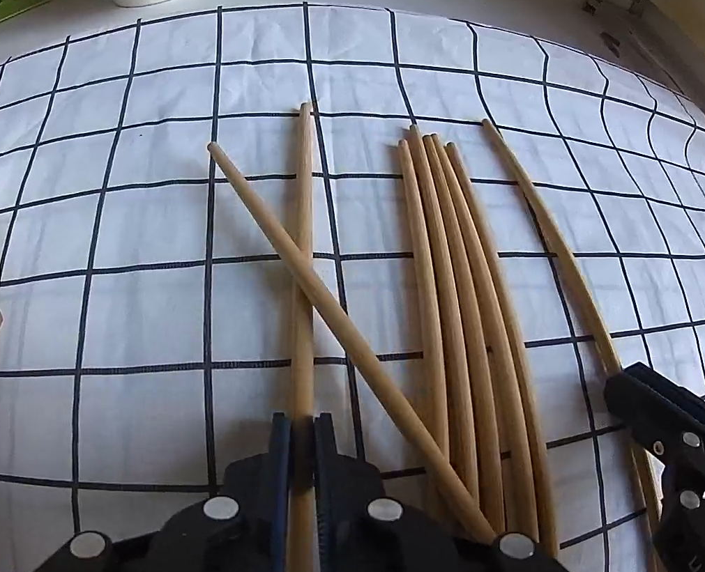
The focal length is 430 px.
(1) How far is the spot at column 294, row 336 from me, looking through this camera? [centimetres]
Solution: 13.7
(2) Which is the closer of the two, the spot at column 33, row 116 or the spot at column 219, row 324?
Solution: spot at column 219, row 324
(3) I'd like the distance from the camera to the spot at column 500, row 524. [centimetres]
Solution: 11.7
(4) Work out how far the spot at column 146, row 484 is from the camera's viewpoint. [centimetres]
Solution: 10.9
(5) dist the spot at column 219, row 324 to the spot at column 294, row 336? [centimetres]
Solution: 2.6
